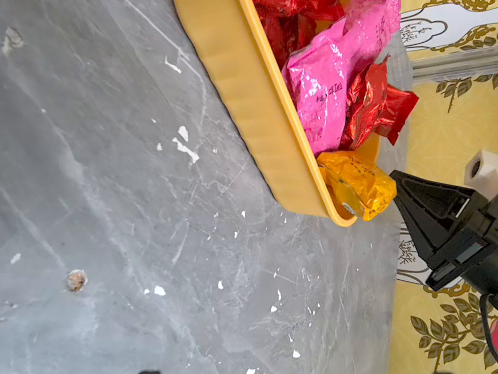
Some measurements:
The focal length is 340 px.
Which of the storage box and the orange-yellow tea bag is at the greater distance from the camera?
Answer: the orange-yellow tea bag
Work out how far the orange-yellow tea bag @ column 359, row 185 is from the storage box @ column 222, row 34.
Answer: 14 cm
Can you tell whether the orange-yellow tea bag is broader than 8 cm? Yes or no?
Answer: no
